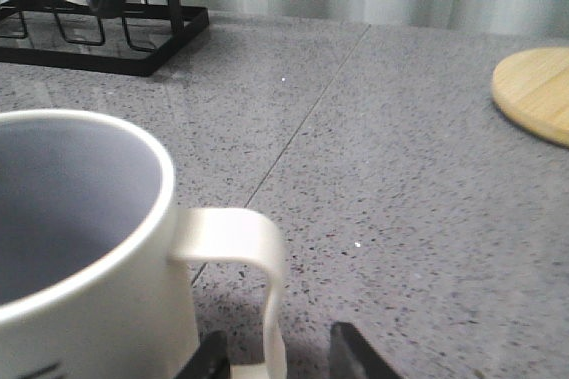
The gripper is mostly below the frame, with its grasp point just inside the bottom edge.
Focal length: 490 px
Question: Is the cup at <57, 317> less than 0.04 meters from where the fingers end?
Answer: no

